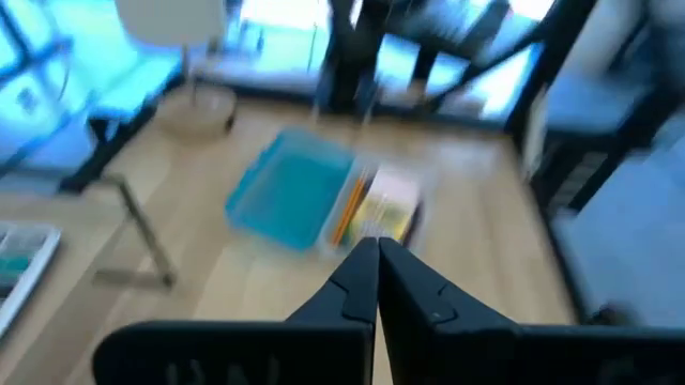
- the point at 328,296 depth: 7 cm
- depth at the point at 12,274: 25 cm
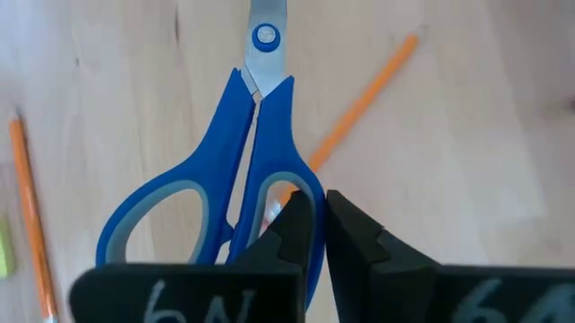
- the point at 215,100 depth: 23 cm
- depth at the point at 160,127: 23 cm
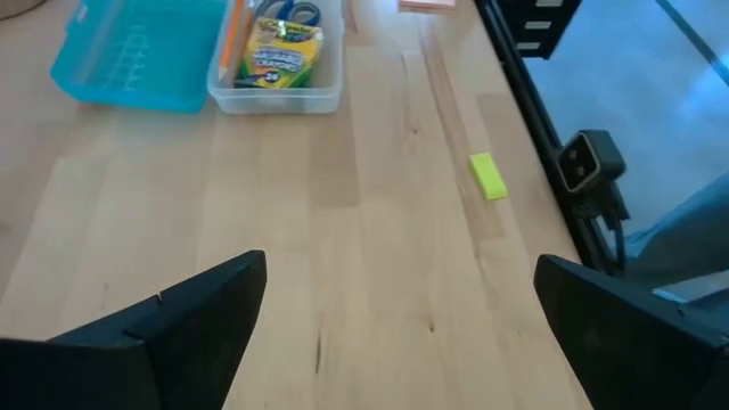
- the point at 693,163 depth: 145 cm
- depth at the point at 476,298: 30 cm
